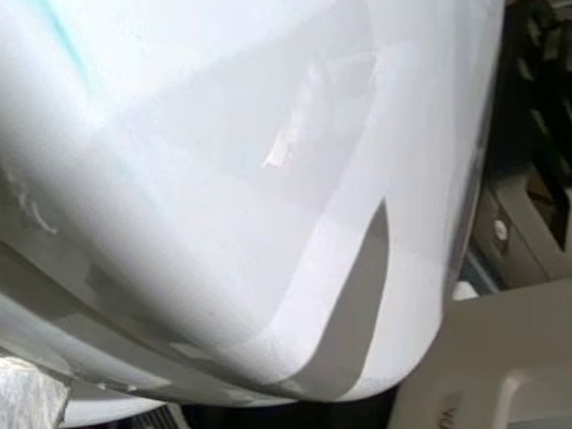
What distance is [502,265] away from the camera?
48.1cm

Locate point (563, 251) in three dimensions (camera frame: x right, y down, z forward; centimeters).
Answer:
(18.7, 2.5, 56.0)

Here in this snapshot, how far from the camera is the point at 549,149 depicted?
593mm

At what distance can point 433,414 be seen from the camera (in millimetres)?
366

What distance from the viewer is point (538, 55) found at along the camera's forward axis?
61.6 cm

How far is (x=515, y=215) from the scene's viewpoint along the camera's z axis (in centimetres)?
51.8

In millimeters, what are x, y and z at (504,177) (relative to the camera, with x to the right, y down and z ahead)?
(136, -22, 522)

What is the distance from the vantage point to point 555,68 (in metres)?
0.606

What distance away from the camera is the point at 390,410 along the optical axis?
0.397 metres

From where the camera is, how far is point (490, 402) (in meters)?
0.353

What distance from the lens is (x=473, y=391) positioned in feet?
1.188
